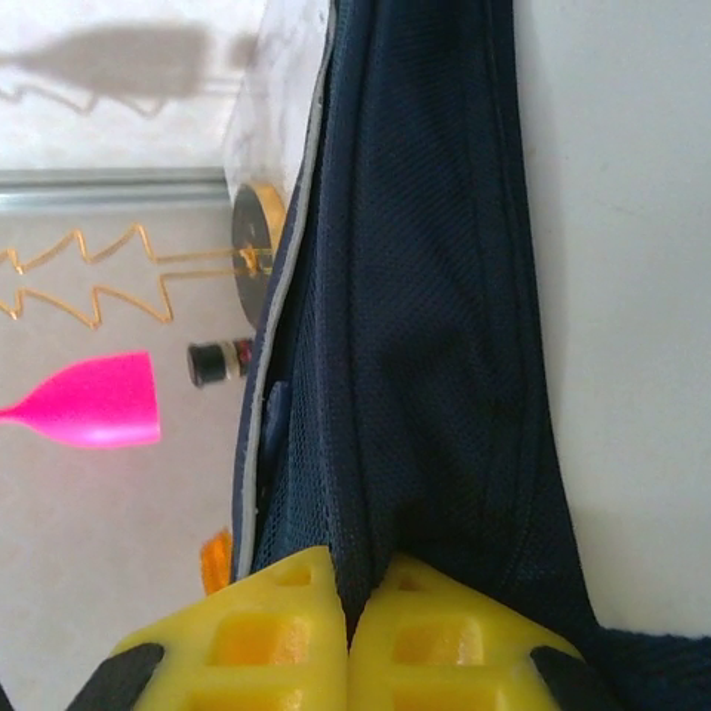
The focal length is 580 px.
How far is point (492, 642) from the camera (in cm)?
6.5
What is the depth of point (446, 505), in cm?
9.0
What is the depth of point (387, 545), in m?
0.081
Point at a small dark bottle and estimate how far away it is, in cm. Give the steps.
Location: (217, 362)
Edge pixels: (218, 343), (222, 379)
Apparent span = sqrt((222 - 218)^2 + (379 - 343)^2) = 36 px
True span ≈ 3.4 cm
Distance = focal length * true span / apparent span = 580 * 3.4 / 36 = 54.8 cm
